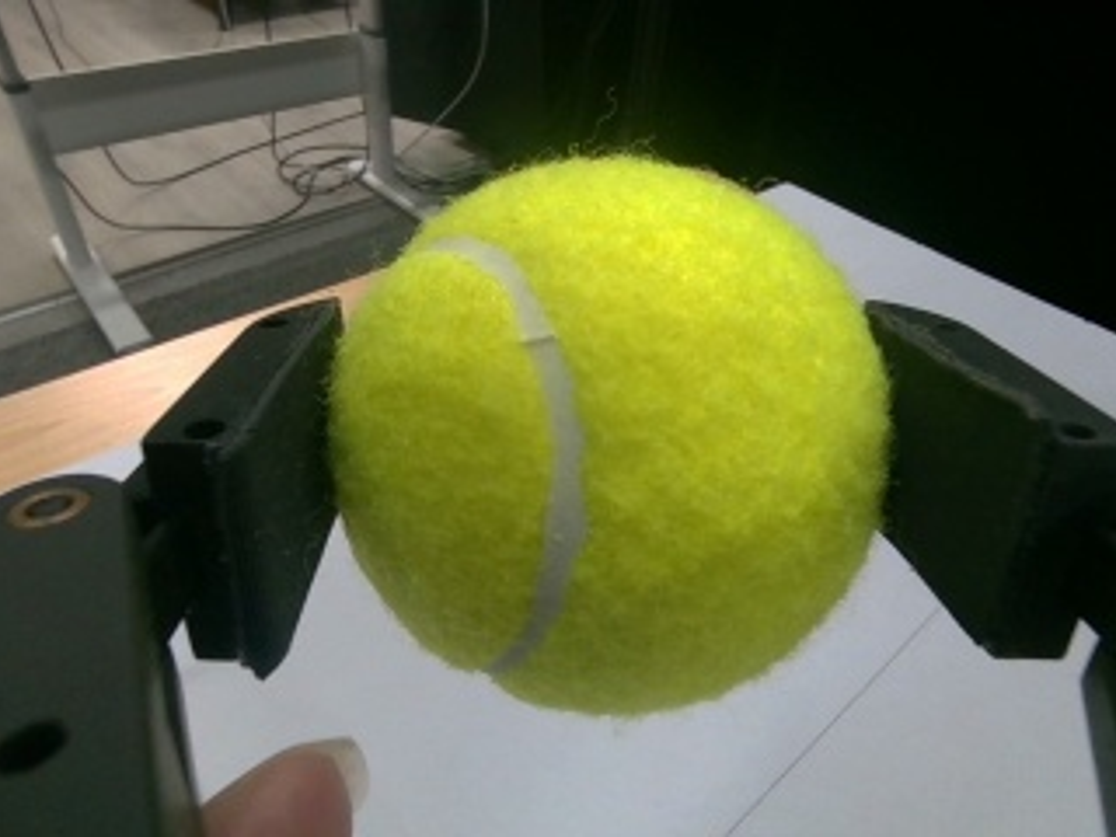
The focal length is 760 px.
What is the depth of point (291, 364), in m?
0.09
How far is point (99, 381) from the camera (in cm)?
43.2
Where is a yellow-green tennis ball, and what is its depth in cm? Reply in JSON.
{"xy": [608, 395], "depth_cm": 8.1}
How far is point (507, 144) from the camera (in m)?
2.02
